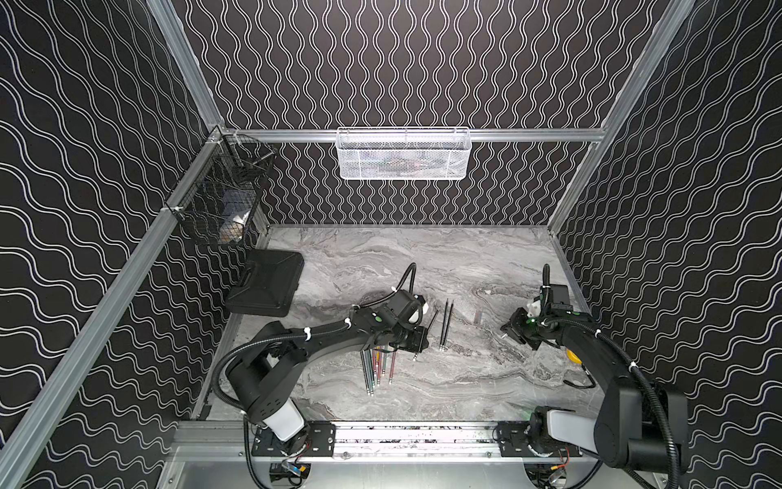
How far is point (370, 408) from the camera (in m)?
0.812
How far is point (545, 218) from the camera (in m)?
1.251
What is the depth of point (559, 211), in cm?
118.9
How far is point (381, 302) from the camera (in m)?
0.704
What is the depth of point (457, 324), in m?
0.973
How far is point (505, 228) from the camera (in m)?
1.230
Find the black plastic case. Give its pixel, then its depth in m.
(271, 277), 1.005 m
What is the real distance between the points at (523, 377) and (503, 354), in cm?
8.0
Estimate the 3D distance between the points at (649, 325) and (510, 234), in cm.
54.1
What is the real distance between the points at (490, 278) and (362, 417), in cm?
62.1
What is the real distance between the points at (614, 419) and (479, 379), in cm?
44.4
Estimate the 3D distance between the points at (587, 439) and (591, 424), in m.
0.036
